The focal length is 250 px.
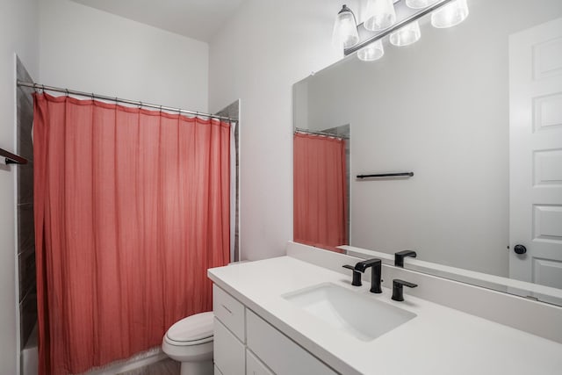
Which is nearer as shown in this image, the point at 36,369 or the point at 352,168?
the point at 352,168

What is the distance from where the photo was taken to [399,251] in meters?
1.04

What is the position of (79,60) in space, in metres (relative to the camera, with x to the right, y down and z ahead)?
(-1.66, -1.05, 2.08)

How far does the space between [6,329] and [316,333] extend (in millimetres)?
1512

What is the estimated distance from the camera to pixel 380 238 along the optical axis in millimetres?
1116

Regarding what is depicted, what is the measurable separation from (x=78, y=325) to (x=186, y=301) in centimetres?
64

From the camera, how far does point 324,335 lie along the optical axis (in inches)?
27.0

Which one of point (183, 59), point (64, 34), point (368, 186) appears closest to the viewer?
point (368, 186)

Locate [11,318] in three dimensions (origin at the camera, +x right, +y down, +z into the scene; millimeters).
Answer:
(-1374, 668, 1291)

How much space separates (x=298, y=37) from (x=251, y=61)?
56 cm

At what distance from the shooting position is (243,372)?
987 mm

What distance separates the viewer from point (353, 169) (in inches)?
48.1

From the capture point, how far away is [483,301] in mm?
792

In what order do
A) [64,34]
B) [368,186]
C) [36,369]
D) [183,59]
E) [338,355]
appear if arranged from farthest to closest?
[183,59], [64,34], [36,369], [368,186], [338,355]

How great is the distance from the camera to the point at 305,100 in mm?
1487

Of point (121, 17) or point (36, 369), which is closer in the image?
point (36, 369)

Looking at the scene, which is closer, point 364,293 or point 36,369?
point 364,293

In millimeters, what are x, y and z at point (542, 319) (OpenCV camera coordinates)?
(710, 358, 688)

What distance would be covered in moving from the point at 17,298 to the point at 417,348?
6.31 ft

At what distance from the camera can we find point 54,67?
1.99 m

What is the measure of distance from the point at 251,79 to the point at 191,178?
0.89m

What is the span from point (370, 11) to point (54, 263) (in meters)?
2.13

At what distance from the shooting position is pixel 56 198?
1.52 meters
